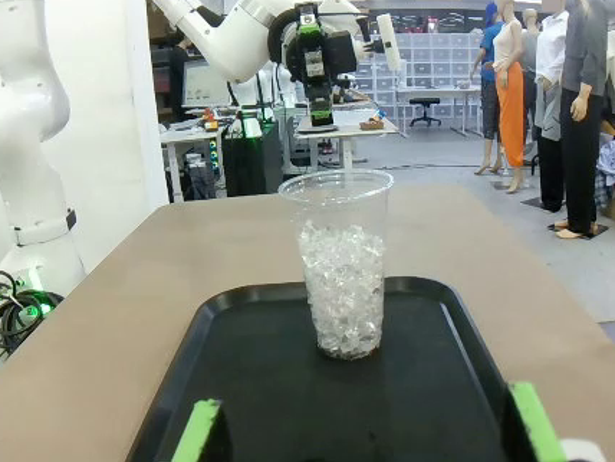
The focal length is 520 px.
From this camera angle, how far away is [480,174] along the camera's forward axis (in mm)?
4546

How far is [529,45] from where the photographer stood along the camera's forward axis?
3.746 meters

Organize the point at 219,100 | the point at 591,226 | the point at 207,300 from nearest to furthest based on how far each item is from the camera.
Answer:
the point at 207,300
the point at 591,226
the point at 219,100

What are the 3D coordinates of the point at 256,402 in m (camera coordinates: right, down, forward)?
(-0.038, 0.126, 0.370)

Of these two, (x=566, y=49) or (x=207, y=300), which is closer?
(x=207, y=300)

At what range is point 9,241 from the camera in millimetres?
1961

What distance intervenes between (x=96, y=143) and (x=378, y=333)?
1656mm

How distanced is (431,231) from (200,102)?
308.1 centimetres

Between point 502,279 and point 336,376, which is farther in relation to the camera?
point 502,279

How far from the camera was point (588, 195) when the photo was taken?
2.890m

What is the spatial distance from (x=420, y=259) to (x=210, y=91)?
3120 mm

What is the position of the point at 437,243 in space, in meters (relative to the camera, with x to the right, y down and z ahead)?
(0.167, 0.016, 0.661)

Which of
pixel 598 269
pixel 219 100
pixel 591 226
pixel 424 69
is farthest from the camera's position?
pixel 424 69

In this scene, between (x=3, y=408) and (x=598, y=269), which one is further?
(x=598, y=269)

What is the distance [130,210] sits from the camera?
74.42 inches

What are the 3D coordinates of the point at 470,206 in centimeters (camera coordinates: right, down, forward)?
(25.9, -3.9, 80.5)

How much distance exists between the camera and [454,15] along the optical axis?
5204mm

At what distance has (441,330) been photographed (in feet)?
1.447

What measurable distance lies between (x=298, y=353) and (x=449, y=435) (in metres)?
0.158

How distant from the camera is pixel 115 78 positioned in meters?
1.740

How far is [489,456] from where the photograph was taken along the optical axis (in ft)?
0.934

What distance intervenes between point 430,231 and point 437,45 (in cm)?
516.1

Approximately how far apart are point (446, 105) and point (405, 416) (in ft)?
18.831
